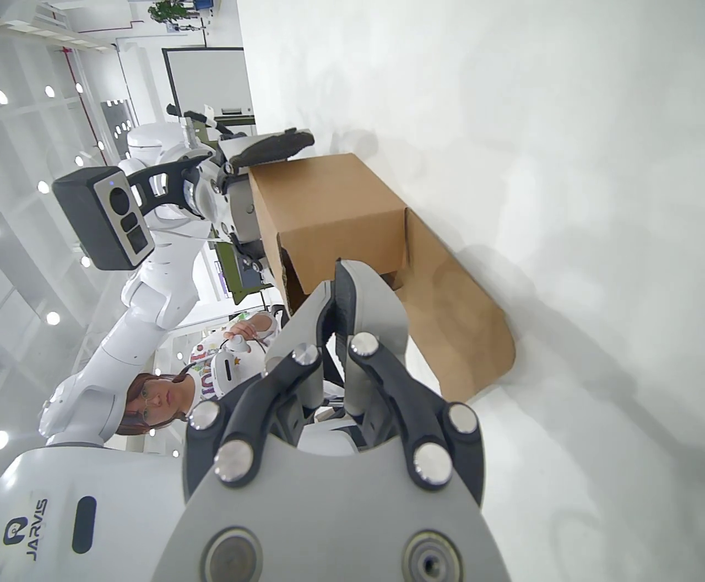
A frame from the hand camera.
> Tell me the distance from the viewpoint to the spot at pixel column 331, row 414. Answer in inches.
about 33.2 inches
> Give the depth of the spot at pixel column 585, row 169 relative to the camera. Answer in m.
about 0.072 meters
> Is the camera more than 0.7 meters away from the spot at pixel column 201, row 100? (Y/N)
Y
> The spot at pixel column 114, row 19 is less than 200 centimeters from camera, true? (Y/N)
N
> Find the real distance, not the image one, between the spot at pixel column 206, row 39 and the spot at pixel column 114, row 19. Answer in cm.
about 196.5 centimeters
